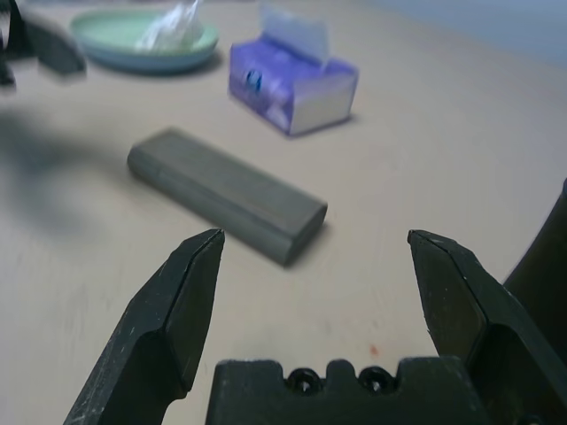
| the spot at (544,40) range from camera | 107.3cm |
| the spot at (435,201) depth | 32.7cm |
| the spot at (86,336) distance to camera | 18.0cm |
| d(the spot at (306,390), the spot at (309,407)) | 0.6cm |
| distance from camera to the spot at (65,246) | 22.0cm |
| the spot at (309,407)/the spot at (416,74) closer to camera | the spot at (309,407) |
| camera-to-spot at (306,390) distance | 6.1cm |
